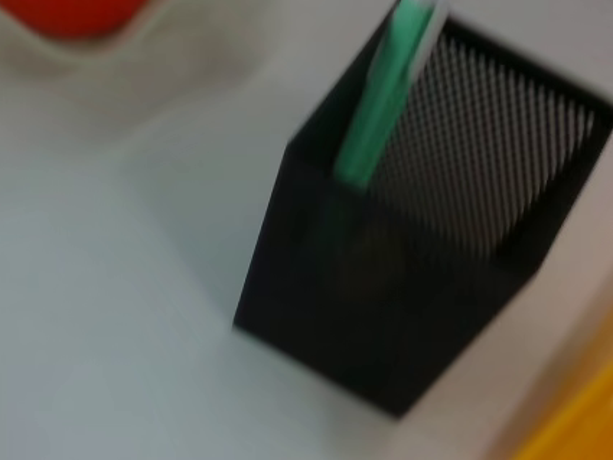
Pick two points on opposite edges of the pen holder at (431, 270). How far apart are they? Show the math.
Real size ≈ 12.4 cm
Opposite edges: (315, 371), (508, 46)
Apparent size = √((508 - 315)² + (371 - 46)²) = 378 px
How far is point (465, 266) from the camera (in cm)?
22.9
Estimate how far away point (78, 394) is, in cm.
30.5
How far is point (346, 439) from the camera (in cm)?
31.0
